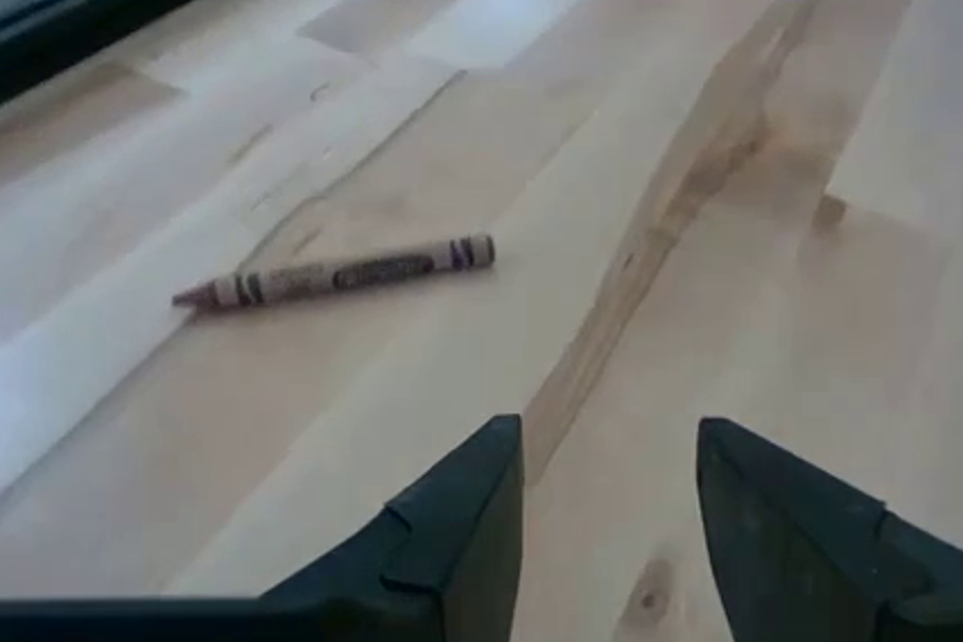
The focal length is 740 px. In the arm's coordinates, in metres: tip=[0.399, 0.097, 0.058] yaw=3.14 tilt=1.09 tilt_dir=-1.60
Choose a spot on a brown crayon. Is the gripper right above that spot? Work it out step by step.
Brown crayon: at (337, 272)
Where the gripper would land: (578, 613)
Gap right in the image ≈ -0.068 m
Gap up in the image ≈ 0.093 m
Image right, in the arm's axes = (cos(yaw), sin(yaw)) = (cos(3.14), sin(3.14)) = (-1.000, 0.002)
Image up, in the arm's axes = (-sin(yaw), cos(yaw)) = (-0.002, -1.000)
Move = gap right × image right + gap up × image up = -0.068 × (-1.000, 0.002) + 0.093 × (-0.002, -1.000) = (0.068, -0.093) m
New position = tip + move = (0.399, 0.097) + (0.068, -0.093) = (0.467, 0.004) m
Length of the move = √(0.068² + (-0.093)²) = 0.115 m
Lined up (within 0.02 m)? 0.115 ≥ 0.02, so no
